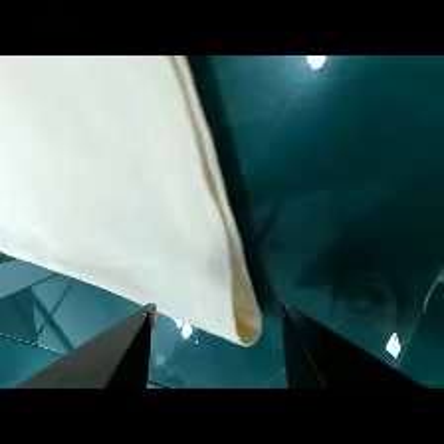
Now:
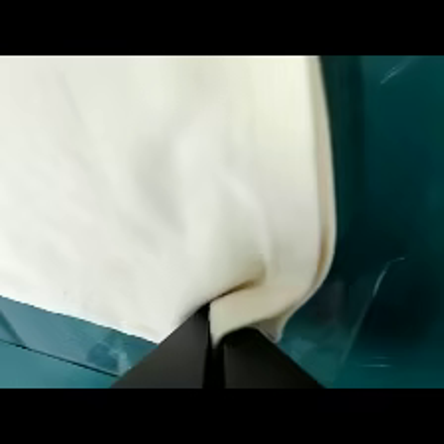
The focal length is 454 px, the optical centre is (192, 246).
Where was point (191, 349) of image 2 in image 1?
on the gripper
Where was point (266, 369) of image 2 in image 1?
on the gripper
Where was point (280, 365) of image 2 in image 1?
on the gripper
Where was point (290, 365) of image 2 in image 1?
on the gripper
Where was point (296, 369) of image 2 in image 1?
on the gripper
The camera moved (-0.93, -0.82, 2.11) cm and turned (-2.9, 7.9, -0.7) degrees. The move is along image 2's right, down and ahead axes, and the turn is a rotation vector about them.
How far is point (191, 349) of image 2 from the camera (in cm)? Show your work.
Same point in image 1: it moves with the camera, so can't triangulate
Estimated depth ≈ 12.5 cm
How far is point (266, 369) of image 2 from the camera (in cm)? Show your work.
Same point in image 1: it moves with the camera, so can't triangulate
Estimated depth ≈ 11.2 cm
